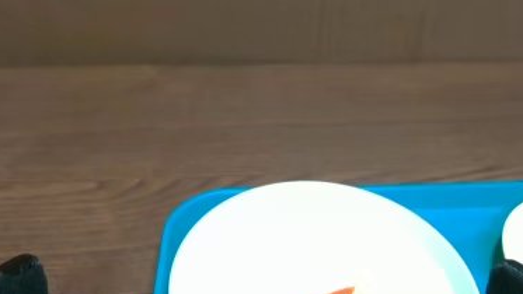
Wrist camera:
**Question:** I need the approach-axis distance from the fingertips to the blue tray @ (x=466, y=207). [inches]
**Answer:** 9.1 in from the fingertips.

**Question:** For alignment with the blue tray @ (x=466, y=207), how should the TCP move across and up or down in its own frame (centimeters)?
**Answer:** Move the gripper 16.3 cm to the right and 15.6 cm down.

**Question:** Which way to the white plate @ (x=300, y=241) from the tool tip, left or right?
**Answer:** Easy: right.

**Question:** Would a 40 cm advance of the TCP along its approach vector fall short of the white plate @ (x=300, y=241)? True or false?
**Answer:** False.

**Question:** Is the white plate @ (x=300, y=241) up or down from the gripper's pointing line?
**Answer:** Go down.

